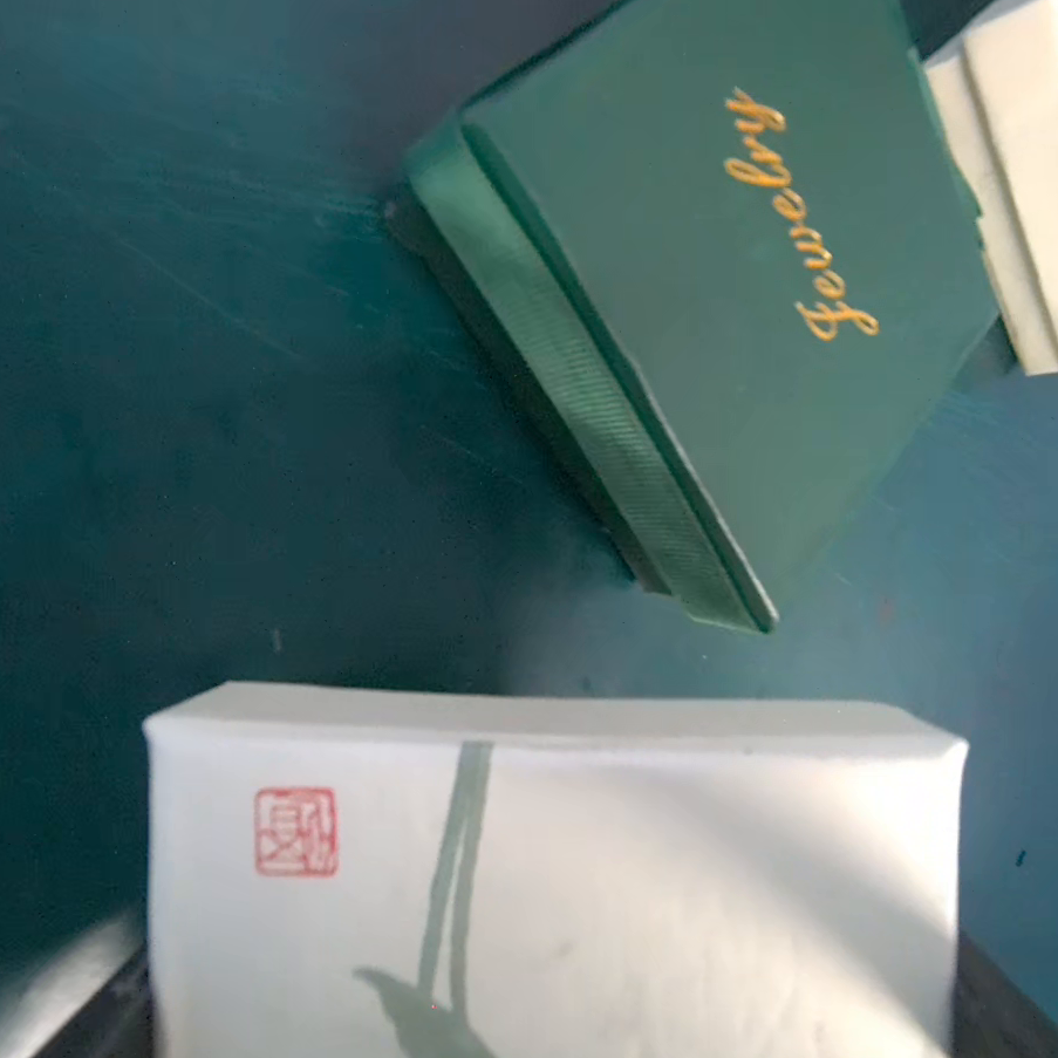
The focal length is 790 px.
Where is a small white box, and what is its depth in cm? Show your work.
Location: (506, 915)
Edges: (149, 913), (955, 913)
Apparent size = 955 - 149 = 806 px
True size ~ 8.1 cm
Distance from the camera = focal length * true size / apparent size = 790 * 8.1 / 806 = 7.9 cm
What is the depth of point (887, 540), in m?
0.191
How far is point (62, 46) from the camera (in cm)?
10.2
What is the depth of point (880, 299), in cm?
13.3
